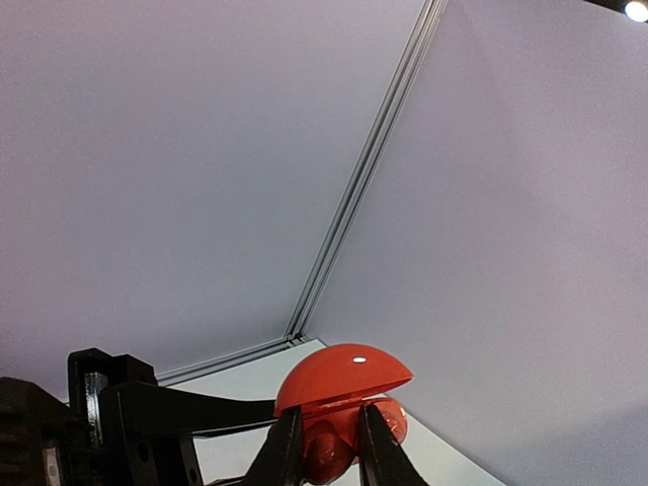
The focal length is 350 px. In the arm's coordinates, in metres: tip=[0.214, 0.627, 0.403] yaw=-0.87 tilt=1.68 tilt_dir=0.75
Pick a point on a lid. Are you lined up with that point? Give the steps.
Lid: pixel (340, 375)
Where the gripper would land, going straight down: (329, 420)
Gap right in the image ≈ -0.002 m
Gap up in the image ≈ 0.004 m
Image right, in the arm's axes = (cos(yaw), sin(yaw)) = (cos(-0.87), sin(-0.87)) = (0.645, -0.764)
Image up, in the arm's axes = (-sin(yaw), cos(yaw)) = (0.764, 0.645)
Move = gap right × image right + gap up × image up = -0.002 × (0.645, -0.764) + 0.004 × (0.764, 0.645) = (0.002, 0.004) m
Target = tip + move = (0.214, 0.627) + (0.002, 0.004) = (0.216, 0.631) m
Length of the move = √(0.002² + 0.004²) = 0.004 m
Lined up (within 0.02 m)? 0.004 < 0.02, so yes
